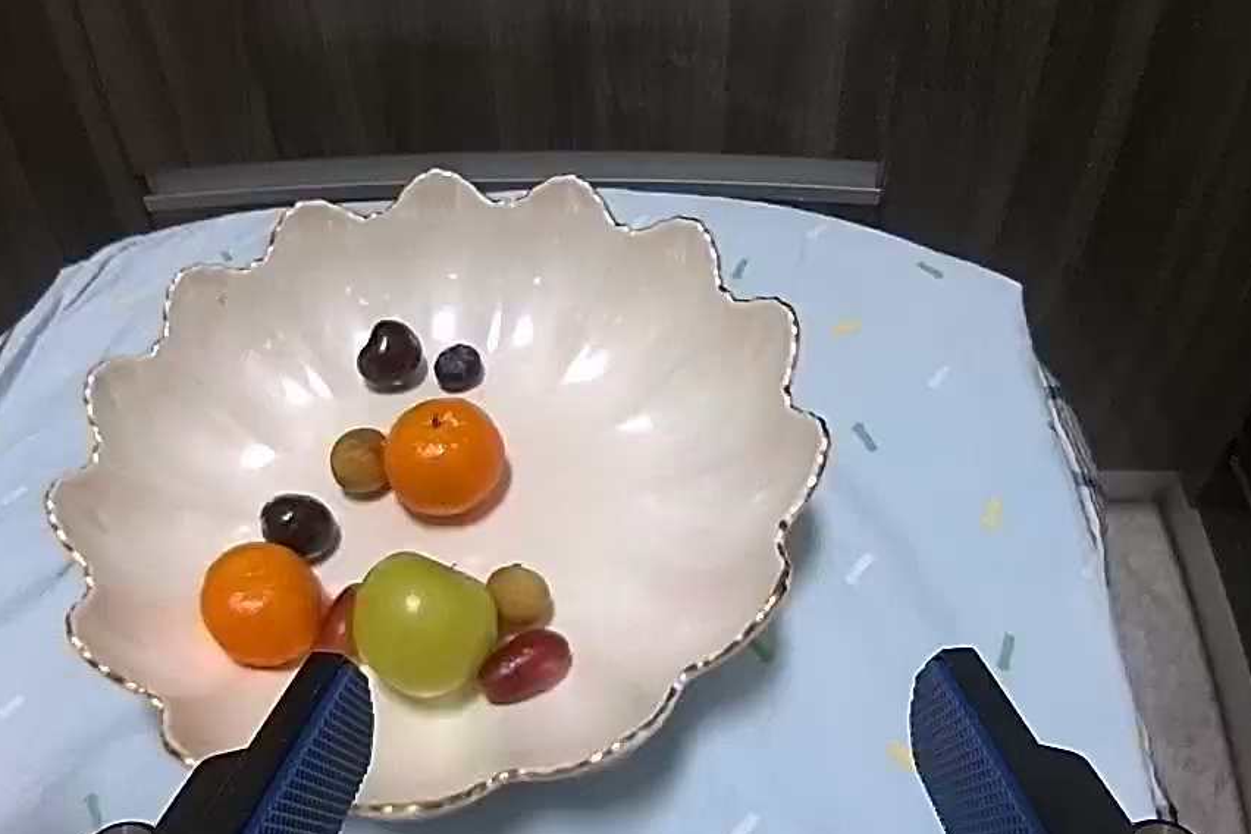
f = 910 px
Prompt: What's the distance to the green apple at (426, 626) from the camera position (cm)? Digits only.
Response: 27.9

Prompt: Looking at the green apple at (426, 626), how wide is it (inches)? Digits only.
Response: 1.8

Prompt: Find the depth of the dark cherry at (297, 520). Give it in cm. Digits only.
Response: 32.9

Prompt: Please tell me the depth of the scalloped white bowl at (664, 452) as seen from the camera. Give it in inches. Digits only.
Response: 14.6

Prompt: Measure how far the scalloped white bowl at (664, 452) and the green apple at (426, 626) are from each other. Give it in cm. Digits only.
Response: 13.2

